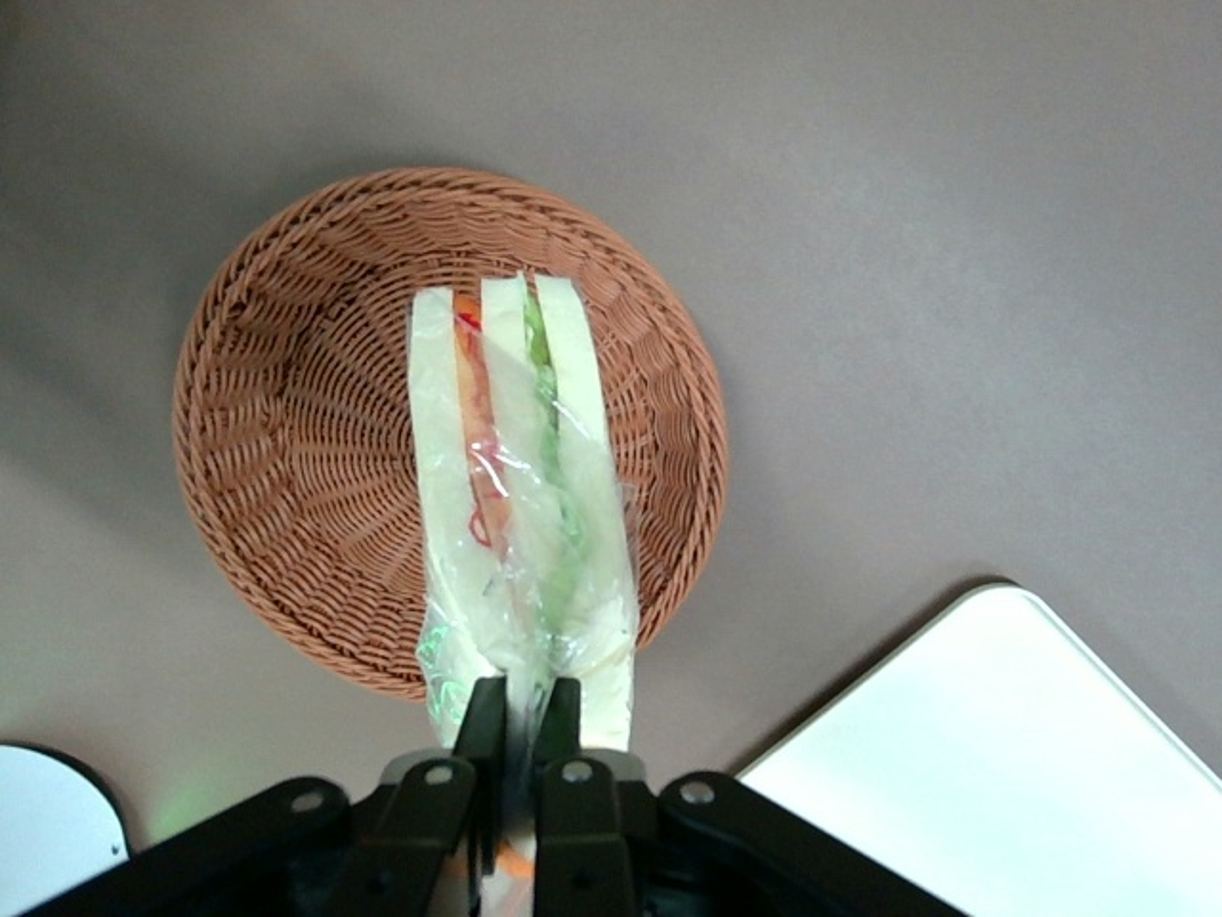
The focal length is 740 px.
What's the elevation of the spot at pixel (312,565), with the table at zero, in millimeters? 24 millimetres
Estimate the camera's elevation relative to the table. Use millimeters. 419 millimetres
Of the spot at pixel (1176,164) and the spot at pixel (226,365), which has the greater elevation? The spot at pixel (226,365)
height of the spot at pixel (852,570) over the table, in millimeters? 0 millimetres
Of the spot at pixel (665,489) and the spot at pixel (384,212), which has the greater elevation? The spot at pixel (384,212)
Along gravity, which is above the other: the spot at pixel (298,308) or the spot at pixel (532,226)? The spot at pixel (532,226)
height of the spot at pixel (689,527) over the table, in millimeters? 52 millimetres
